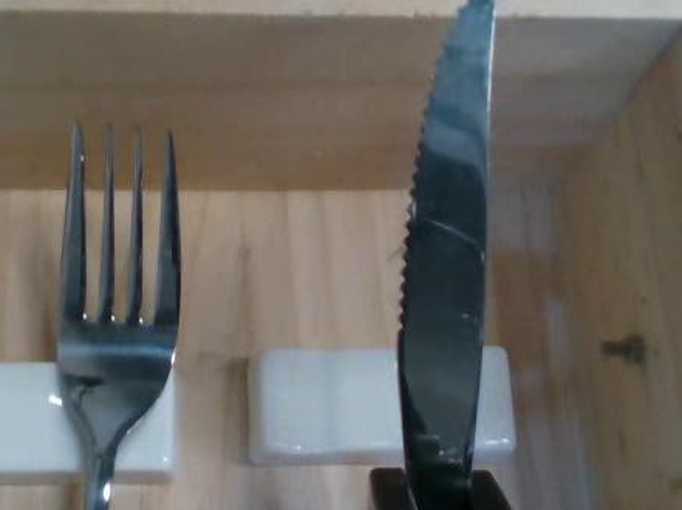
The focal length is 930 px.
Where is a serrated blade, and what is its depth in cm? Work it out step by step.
Pixel: (443, 289)
Edges: (403, 262), (484, 265)
Apparent span = √((484 - 403)² + (265 - 262)²) = 81 px
Physical span ≈ 1.4 cm
Depth = focal length · physical span / apparent span = 930 · 1.4 / 81 = 16.1 cm
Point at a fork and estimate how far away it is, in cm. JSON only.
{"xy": [113, 363], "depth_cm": 24.5}
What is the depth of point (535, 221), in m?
0.292
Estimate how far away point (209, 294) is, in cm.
27.9
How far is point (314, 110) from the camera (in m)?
0.249
